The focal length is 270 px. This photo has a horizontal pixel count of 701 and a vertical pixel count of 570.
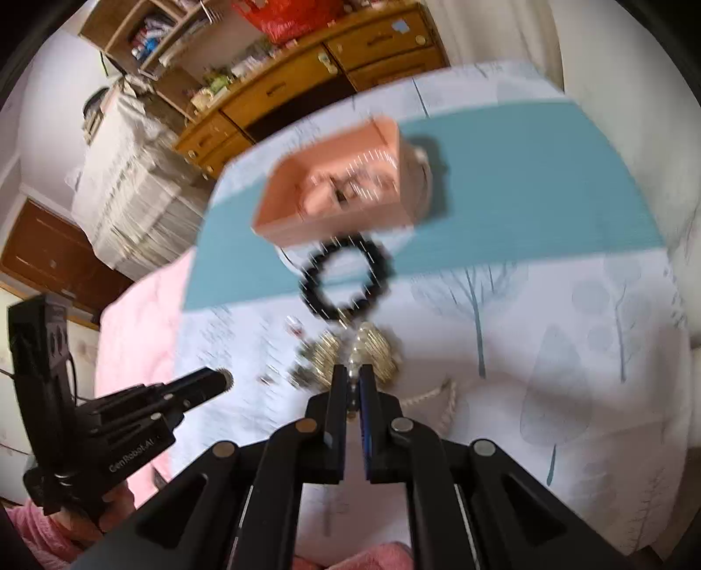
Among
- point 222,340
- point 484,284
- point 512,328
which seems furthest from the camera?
point 222,340

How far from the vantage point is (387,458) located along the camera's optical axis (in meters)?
0.068

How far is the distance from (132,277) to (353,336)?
253.4 centimetres

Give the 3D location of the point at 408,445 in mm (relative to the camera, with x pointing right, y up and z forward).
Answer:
(17, -42, 69)

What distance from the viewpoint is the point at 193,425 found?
30.5cm

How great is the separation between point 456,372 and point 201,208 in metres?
1.429

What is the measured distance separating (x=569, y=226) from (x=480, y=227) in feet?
0.274

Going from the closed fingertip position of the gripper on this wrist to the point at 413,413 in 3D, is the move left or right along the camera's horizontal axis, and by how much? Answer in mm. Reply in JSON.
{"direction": "right", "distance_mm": 45}

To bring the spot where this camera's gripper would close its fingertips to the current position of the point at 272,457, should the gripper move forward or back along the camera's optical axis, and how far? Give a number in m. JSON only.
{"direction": "back", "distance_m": 0.068}

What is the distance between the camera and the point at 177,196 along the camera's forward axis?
1.065 meters

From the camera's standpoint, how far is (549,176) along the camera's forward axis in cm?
18.2

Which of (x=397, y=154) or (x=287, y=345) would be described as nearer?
(x=397, y=154)

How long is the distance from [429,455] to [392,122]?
289mm

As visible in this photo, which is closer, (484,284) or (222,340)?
(484,284)

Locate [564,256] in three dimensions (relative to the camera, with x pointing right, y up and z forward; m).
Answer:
(0.169, 0.037, 0.162)

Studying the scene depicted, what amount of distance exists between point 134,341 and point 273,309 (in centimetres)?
95.4

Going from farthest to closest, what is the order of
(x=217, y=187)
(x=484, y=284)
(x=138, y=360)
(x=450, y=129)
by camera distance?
(x=138, y=360)
(x=217, y=187)
(x=450, y=129)
(x=484, y=284)

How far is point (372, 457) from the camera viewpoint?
69 mm

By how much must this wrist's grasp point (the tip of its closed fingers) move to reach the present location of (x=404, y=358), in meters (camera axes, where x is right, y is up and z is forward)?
(0.040, -0.007, 0.075)

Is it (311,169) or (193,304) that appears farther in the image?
(193,304)

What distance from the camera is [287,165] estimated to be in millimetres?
315

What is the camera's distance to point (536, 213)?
0.598ft

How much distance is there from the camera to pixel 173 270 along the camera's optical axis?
2.492 feet

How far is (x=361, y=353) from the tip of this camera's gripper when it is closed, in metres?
0.091

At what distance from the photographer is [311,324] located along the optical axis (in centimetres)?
25.7

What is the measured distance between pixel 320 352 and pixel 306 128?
0.398m

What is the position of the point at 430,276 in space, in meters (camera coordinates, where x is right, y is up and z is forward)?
(0.065, 0.021, 0.215)
